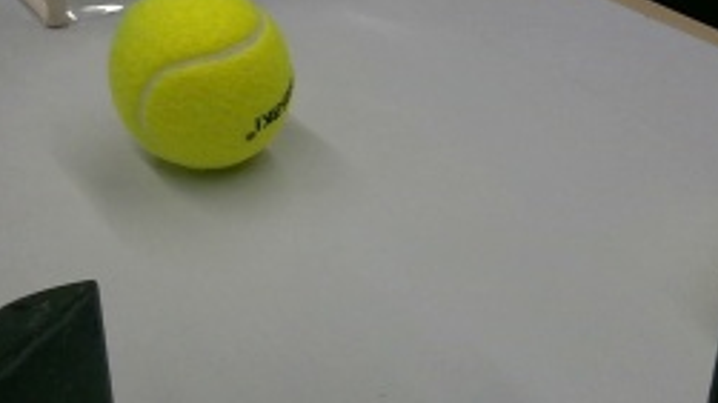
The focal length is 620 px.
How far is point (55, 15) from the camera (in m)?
0.31
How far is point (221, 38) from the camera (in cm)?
20.3
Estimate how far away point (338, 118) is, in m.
0.29
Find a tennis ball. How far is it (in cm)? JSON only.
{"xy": [198, 55], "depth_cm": 20.1}
